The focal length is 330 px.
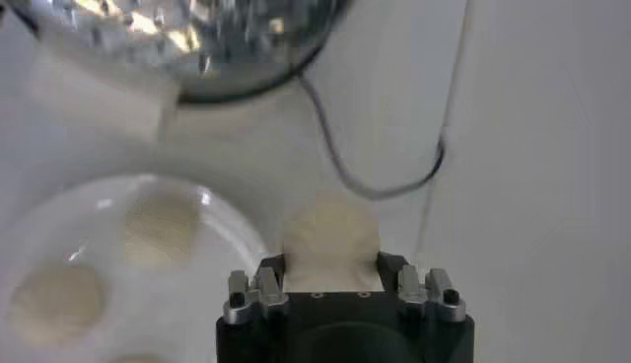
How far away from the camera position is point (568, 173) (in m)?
0.62

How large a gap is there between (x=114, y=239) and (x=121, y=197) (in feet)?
0.16

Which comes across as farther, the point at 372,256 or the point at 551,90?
the point at 551,90

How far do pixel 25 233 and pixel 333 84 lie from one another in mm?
411

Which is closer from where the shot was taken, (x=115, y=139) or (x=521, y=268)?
(x=115, y=139)

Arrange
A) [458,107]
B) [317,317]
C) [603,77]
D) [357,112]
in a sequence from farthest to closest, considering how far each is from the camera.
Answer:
1. [603,77]
2. [458,107]
3. [357,112]
4. [317,317]

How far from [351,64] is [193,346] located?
44.1 cm

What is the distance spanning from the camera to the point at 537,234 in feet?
1.93

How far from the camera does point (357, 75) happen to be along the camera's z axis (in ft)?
1.62

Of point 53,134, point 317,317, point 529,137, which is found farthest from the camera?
point 529,137

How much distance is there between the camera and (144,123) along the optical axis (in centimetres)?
22.5

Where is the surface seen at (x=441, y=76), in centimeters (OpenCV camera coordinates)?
(20.7, -18.6, 54.4)

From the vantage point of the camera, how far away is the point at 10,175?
34.9 cm

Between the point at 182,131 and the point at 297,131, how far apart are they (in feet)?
0.49

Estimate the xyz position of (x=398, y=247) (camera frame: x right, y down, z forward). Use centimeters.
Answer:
(12.4, 9.2, 50.0)

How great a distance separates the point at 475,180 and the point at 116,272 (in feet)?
1.79

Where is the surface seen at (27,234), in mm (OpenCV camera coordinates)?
(-305, 49, 337)

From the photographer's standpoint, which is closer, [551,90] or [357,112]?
[357,112]

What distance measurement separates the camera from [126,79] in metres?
0.22

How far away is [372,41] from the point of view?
504 millimetres

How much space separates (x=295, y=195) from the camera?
1.488ft

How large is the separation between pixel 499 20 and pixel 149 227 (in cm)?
67.0

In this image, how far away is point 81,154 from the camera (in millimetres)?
371
